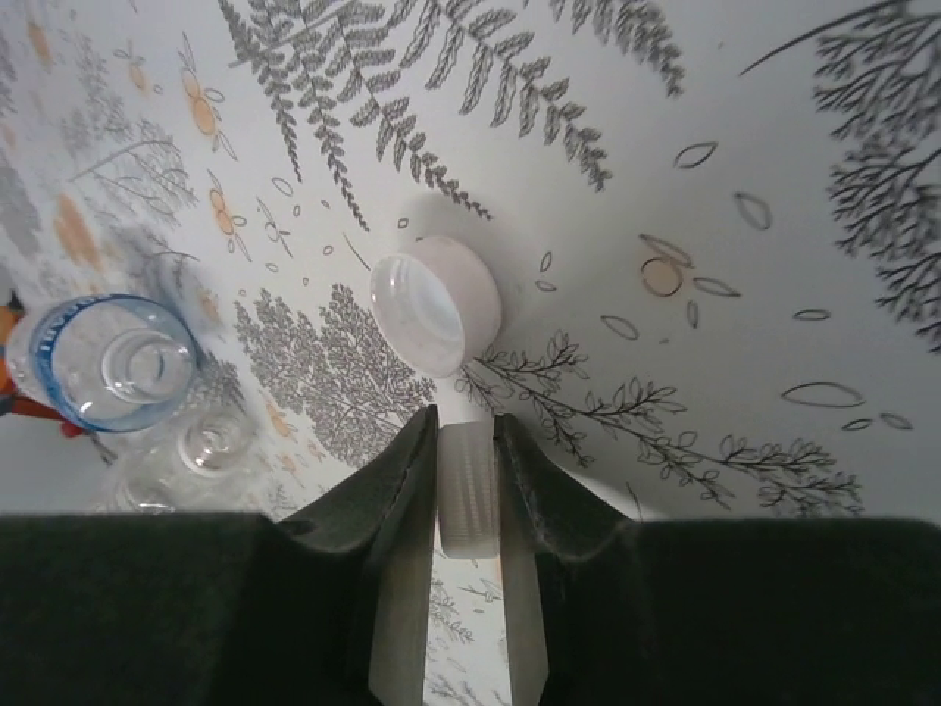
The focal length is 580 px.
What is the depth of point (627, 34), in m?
0.087
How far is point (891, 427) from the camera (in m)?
0.087
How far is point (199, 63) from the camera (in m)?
0.171
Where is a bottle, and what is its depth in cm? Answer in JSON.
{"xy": [109, 359], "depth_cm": 23.4}
